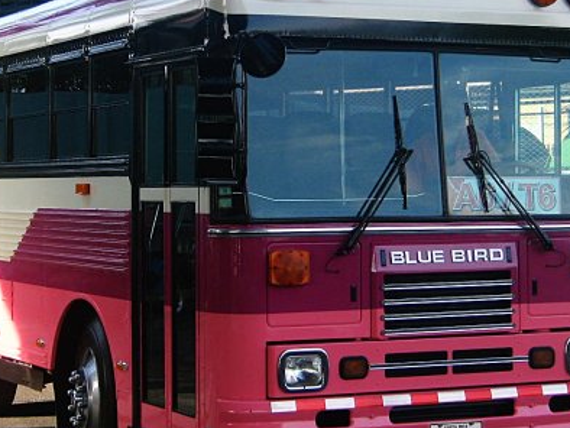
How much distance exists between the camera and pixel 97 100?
28.4 feet

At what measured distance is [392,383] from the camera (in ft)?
23.8

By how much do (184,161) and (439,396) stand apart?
182 centimetres

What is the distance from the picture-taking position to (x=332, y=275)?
7.14 metres

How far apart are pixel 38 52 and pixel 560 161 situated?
12.4 feet

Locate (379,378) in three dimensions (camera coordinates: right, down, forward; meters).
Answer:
(0.48, 0.84, 7.22)

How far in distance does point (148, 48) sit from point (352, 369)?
7.13 ft

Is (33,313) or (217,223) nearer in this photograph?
(217,223)

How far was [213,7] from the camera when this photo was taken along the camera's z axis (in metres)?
7.10

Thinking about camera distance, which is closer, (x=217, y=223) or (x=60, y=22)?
(x=217, y=223)

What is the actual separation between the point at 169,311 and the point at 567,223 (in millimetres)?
2220

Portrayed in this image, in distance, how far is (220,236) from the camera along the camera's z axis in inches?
279

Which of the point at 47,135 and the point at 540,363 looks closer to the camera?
the point at 540,363

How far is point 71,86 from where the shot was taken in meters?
9.08

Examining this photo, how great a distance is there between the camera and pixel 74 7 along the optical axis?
9143 millimetres

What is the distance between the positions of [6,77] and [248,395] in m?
4.14

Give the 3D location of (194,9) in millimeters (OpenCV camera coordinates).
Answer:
(-469, -1062, 7292)

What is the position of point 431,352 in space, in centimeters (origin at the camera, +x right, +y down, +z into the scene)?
(76, 71, 734)

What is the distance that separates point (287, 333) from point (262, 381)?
268mm

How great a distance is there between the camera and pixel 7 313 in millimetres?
10103

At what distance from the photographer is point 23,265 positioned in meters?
9.78
